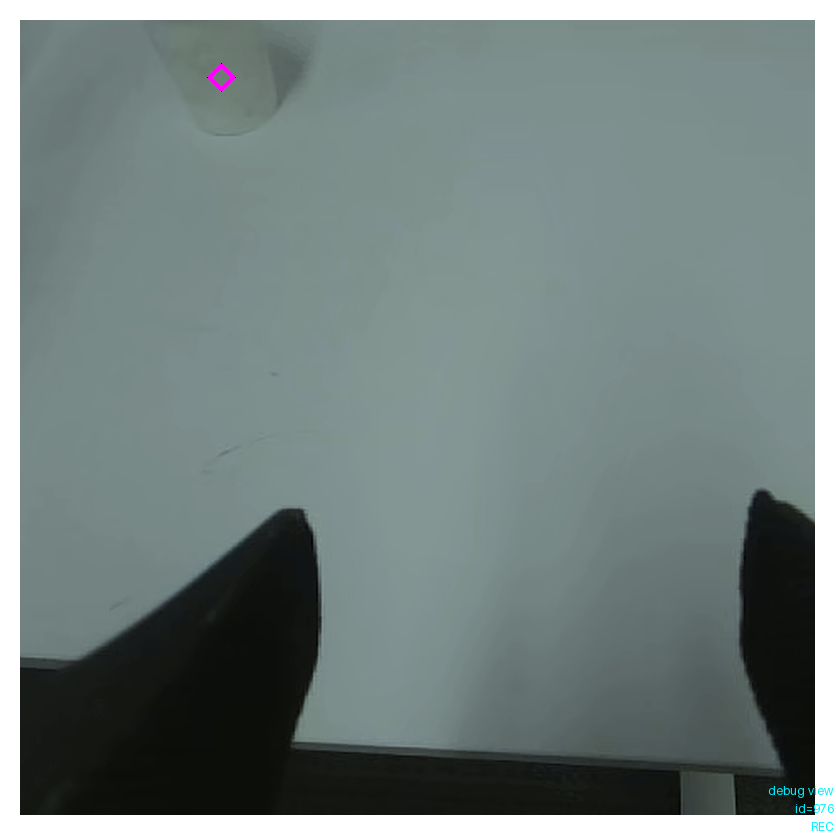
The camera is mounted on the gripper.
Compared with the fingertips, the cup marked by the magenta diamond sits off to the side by 16.4 cm to the left.
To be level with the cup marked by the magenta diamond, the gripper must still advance 39.2 cm.
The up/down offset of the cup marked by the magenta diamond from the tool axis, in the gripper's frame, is 4.2 cm up.
